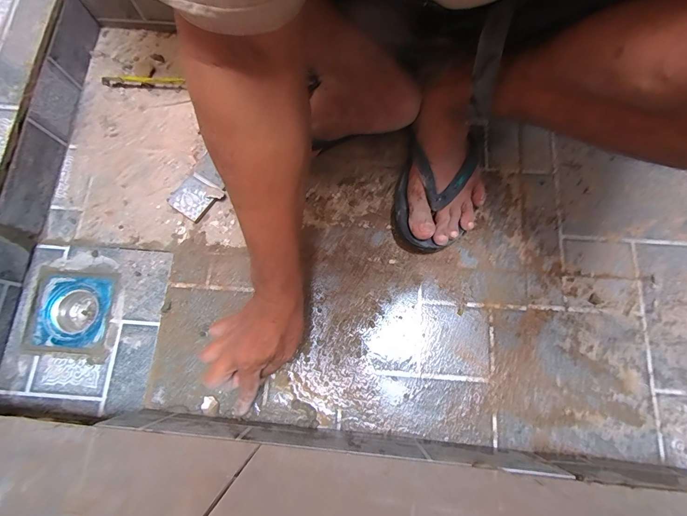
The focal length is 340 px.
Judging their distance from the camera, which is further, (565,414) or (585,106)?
(565,414)

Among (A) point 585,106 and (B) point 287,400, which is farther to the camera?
(B) point 287,400

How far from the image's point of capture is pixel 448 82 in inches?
16.58

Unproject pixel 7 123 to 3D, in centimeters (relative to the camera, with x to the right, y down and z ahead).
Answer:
(-44.1, -17.6, 44.1)

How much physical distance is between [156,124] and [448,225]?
476mm

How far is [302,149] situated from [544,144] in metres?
0.407

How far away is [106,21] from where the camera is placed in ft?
1.791

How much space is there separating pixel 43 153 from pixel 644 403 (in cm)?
88.7

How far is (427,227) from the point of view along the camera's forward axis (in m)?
0.446

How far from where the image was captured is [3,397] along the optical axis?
17.32 inches

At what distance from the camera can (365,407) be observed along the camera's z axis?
0.438 metres

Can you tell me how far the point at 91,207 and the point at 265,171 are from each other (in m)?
0.358

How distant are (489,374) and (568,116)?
0.315 meters

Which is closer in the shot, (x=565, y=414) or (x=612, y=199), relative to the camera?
(x=565, y=414)

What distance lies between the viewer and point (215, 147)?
29.4 centimetres

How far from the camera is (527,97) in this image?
33.7cm

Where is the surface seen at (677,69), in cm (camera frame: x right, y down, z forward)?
(21.6, -12.2, 21.7)

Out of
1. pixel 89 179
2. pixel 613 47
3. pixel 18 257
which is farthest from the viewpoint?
pixel 89 179

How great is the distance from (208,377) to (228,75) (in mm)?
325

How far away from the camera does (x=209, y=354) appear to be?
411mm

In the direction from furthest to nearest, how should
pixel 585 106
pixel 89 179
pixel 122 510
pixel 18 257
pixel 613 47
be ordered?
pixel 89 179, pixel 18 257, pixel 122 510, pixel 585 106, pixel 613 47

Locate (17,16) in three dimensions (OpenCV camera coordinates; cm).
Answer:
(-47.0, -34.9, 48.5)

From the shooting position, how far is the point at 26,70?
0.456 m
